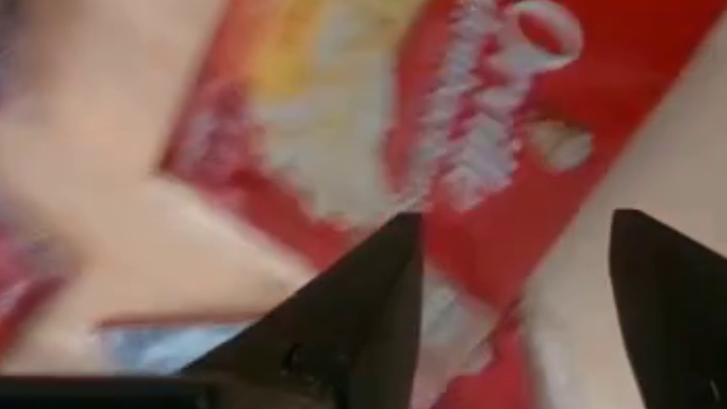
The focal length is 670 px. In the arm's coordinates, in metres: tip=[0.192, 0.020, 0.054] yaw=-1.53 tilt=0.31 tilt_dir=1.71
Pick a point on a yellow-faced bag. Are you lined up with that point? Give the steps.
Yellow-faced bag: pixel (489, 57)
Going straight down, the gripper lands at: (562, 124)
Gap right in the image ≈ -0.017 m
Gap up in the image ≈ 0.015 m
Image right, in the arm's axes = (cos(yaw), sin(yaw)) = (cos(-1.53), sin(-1.53)) = (0.041, -0.999)
Image up, in the arm's axes = (-sin(yaw), cos(yaw)) = (0.999, 0.041)
Move = gap right × image right + gap up × image up = -0.017 × (0.041, -0.999) + 0.015 × (0.999, 0.041) = (0.014, 0.018) m
Goal = tip + move = (0.192, 0.020) + (0.014, 0.018) = (0.206, 0.038) m
Length of the move = √(0.014² + 0.018²) = 0.023 m
Lined up (within 0.02 m)? 0.023 ≥ 0.02, so no
